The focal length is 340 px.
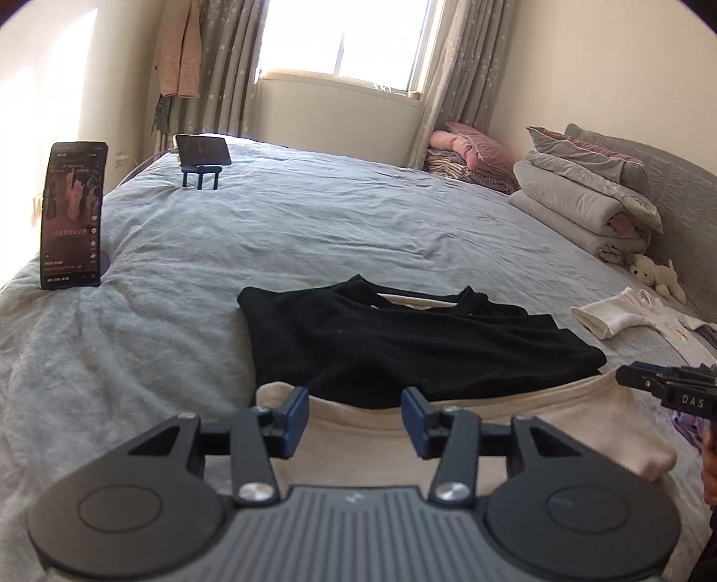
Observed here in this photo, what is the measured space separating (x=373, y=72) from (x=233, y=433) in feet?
9.499

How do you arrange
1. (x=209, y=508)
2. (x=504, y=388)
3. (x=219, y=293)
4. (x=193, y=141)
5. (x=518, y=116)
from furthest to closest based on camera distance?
(x=518, y=116) → (x=193, y=141) → (x=219, y=293) → (x=504, y=388) → (x=209, y=508)

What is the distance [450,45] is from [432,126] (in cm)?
74.2

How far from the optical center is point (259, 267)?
0.384 metres

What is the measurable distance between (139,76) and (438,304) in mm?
2374

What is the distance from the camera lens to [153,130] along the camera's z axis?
5.735 ft

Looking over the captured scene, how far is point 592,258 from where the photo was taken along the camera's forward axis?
0.965 metres

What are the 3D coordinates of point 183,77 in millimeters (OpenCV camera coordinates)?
(-1051, -1475, 1486)

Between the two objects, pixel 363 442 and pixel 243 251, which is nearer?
pixel 363 442

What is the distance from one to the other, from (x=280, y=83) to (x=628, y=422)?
2588 millimetres

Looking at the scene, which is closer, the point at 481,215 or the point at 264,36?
the point at 481,215

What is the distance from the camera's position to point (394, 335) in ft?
0.965

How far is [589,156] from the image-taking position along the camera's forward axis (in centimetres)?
106.8

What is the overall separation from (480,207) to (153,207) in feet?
3.350

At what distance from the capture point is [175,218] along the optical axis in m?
0.434

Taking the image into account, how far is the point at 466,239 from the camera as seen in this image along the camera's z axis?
67.9cm

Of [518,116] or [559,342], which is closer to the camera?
[559,342]

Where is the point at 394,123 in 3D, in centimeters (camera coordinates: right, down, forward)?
(31.8, -151.0, 231.4)

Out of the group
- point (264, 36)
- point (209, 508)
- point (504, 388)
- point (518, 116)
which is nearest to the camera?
point (209, 508)

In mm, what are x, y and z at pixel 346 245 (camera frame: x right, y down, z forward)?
(-10, -105, 492)

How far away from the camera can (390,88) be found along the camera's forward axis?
2247 mm

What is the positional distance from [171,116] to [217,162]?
1.770 meters

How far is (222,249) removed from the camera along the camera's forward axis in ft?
1.287
